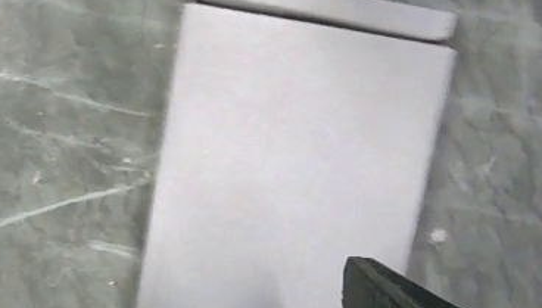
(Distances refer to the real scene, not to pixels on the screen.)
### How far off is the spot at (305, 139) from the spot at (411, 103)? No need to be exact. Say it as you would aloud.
thirty-three millimetres

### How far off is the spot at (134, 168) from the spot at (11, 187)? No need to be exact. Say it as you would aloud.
forty-five millimetres

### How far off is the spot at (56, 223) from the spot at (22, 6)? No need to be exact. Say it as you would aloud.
seventy-five millimetres

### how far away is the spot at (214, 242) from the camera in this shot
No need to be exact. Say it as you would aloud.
one hundred ninety-six millimetres

